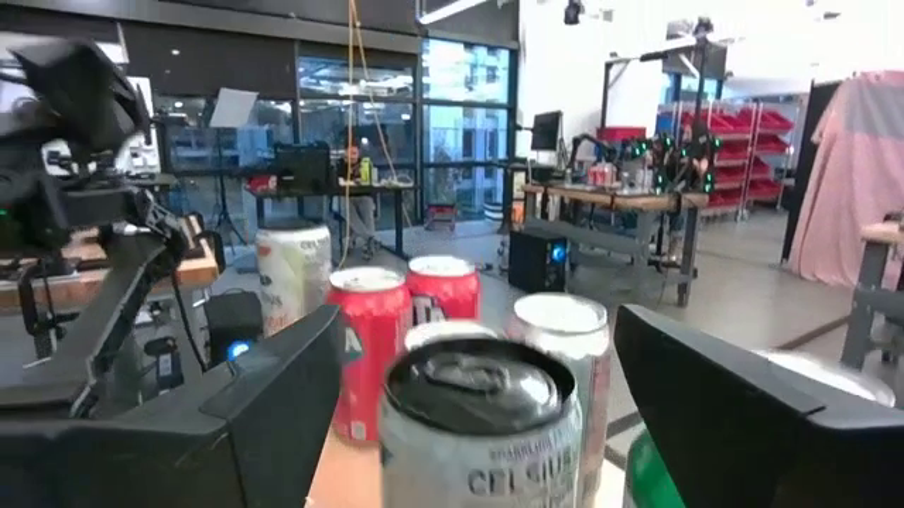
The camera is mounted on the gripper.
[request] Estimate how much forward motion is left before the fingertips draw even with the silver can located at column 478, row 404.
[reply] about 21 mm
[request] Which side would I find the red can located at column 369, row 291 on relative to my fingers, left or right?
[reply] left
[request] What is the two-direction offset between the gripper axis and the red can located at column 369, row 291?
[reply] left: 67 mm / down: 85 mm
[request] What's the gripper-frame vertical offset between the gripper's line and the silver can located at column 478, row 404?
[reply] down: 40 mm
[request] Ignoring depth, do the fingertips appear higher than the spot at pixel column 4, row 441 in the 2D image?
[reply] yes
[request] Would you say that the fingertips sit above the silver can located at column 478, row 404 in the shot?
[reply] yes
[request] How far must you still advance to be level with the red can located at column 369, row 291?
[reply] about 193 mm
